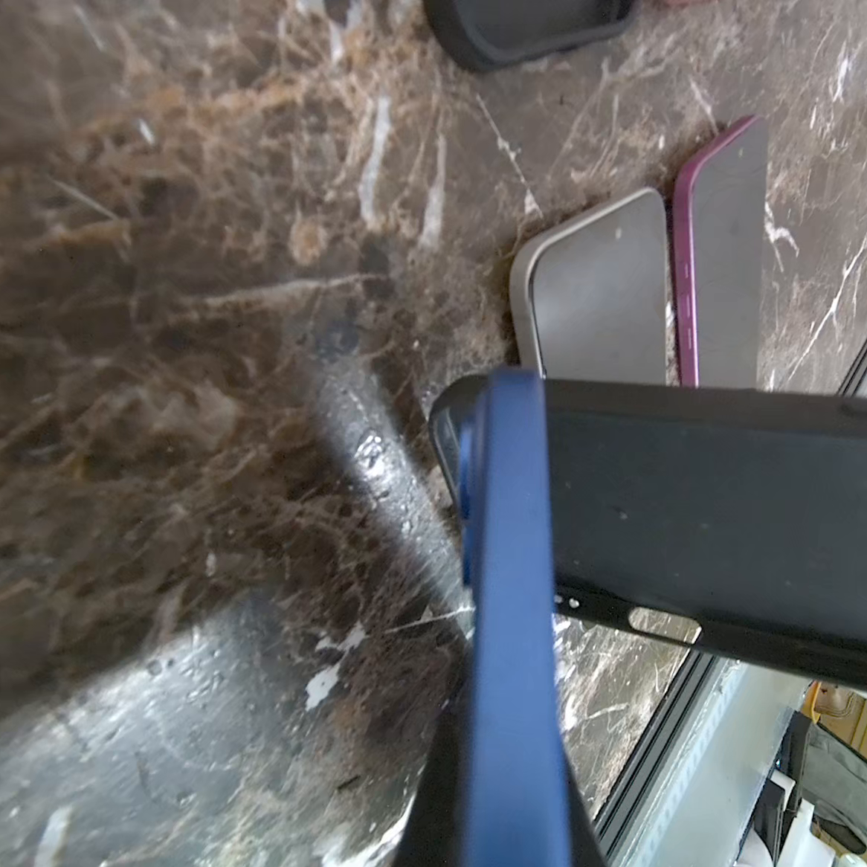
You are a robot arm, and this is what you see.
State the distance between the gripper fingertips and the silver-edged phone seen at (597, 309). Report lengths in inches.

approx 4.5 inches

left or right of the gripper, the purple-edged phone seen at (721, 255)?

Right.

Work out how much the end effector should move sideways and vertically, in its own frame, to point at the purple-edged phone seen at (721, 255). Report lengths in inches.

Shift 3.9 inches right and 2.4 inches up.

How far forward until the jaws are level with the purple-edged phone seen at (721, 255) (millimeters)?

158 millimeters along the approach axis.

